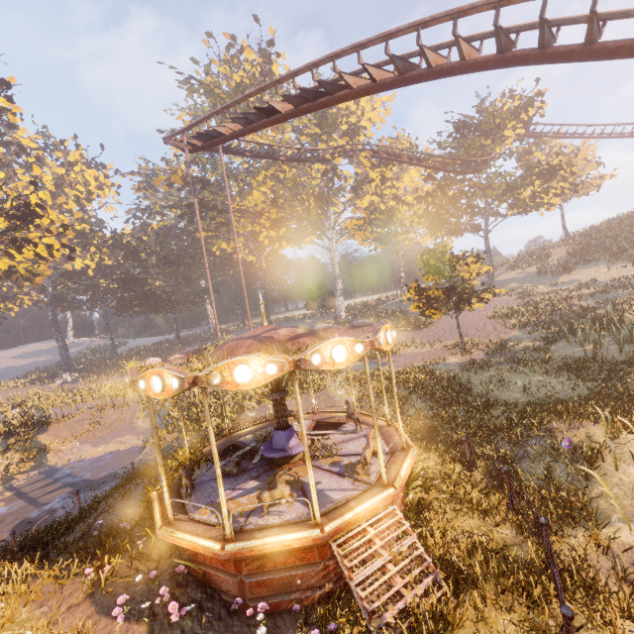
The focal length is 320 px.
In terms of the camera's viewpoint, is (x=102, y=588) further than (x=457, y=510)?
No

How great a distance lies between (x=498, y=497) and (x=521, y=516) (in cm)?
90

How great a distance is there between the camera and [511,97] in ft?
102

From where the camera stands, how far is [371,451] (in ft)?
28.7

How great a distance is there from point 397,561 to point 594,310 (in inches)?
917

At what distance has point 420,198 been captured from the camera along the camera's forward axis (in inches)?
1609

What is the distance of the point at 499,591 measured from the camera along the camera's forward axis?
5.82 meters

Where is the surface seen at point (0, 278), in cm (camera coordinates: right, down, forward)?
(-3192, -385, 3197)

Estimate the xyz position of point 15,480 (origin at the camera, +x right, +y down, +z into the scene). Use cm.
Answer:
(-1583, 861, 1664)

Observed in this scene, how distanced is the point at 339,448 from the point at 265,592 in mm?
4298

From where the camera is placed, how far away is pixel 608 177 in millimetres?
39625

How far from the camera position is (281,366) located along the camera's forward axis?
6320 mm

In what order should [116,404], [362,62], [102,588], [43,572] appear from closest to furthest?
[102,588] → [43,572] → [362,62] → [116,404]

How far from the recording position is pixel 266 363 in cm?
631

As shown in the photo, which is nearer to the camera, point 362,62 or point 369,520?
point 369,520

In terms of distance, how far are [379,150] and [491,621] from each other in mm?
36617

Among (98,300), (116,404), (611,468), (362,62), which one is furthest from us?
(98,300)

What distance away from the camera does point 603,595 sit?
17.9 ft

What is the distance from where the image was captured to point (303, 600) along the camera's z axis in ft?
22.5

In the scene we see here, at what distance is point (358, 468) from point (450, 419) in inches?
269

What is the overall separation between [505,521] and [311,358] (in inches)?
274

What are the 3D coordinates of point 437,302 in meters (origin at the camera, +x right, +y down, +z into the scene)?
(8.03, -0.96, 21.16)
